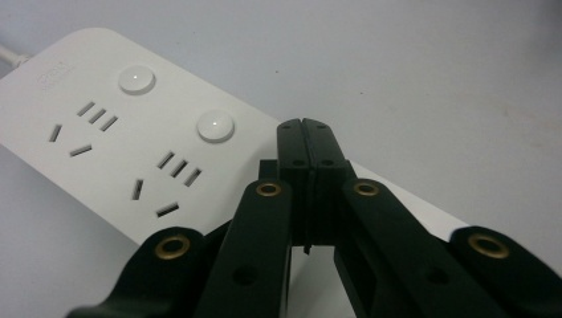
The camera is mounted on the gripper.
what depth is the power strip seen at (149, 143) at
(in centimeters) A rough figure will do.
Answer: Somewhere near 11 cm.
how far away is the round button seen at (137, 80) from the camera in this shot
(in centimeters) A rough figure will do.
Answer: Looks like 12 cm.
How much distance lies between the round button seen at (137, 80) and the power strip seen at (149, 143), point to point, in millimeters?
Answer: Somewhere around 31 mm.
